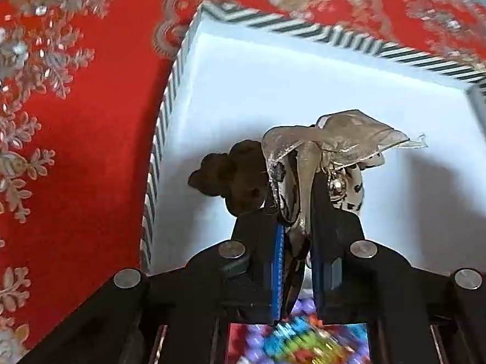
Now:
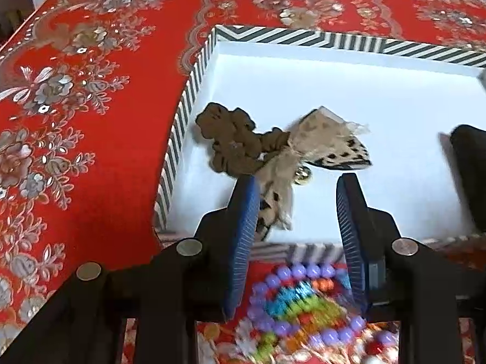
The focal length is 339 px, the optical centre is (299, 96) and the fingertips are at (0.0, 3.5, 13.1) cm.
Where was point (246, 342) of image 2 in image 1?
out of view
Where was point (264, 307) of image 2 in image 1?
[262, 347]
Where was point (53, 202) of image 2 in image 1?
[9, 212]
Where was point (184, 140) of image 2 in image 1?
[165, 146]
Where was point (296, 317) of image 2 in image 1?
[292, 354]
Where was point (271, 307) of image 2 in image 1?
[267, 345]
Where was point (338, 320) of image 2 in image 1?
[337, 358]
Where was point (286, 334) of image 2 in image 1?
out of view
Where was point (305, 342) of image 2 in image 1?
out of view
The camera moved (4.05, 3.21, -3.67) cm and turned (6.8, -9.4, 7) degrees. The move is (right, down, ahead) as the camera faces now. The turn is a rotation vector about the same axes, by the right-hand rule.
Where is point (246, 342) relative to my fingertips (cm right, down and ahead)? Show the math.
In image 1: out of view, so can't triangulate
Estimated depth ≈ 15.0 cm
Right of the camera ≈ -3.0 cm
Down from the camera ≈ 13.7 cm
From the fingertips = (right, down, depth) - fingertips = (-3.0, 13.7, 15.0) - (0.0, 3.5, 13.1) = (-3.0, 10.2, 1.9) cm
Is that point where the fingertips would close? no
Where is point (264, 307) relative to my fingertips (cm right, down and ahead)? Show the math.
In image 1: (262, 347)
Lens distortion: too large to triangulate
Estimated depth ≈ 16.4 cm
Right of the camera ≈ -2.0 cm
Down from the camera ≈ 12.0 cm
From the fingertips = (right, down, depth) - fingertips = (-2.0, 12.0, 16.4) - (0.0, 3.5, 13.1) = (-2.0, 8.5, 3.3) cm
Is that point where the fingertips would close? no
